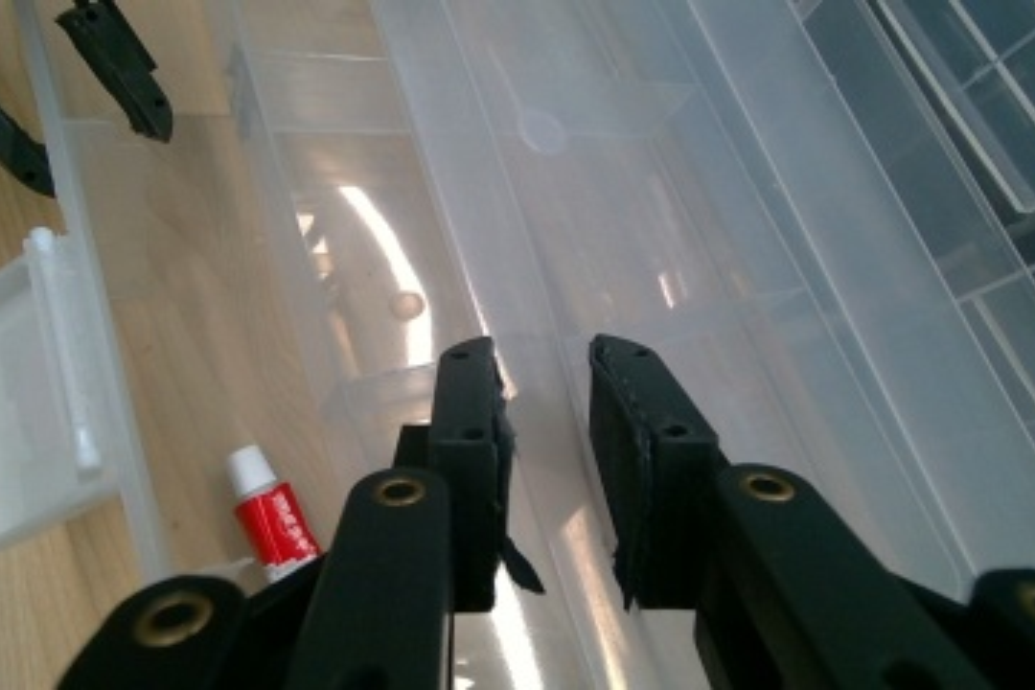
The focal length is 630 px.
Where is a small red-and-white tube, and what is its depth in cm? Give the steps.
Position in the image: (268, 516)
Edge pixels: (239, 522), (294, 497)
Span in pixels = √((294 − 239)² + (522 − 497)²) = 60 px
Real span ≈ 2.0 cm
Distance from the camera = focal length × real span ÷ span in pixels = 630 × 2.0 ÷ 60 = 21.0 cm
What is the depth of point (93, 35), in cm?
18.5
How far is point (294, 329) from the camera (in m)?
0.275
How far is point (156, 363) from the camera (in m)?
0.244
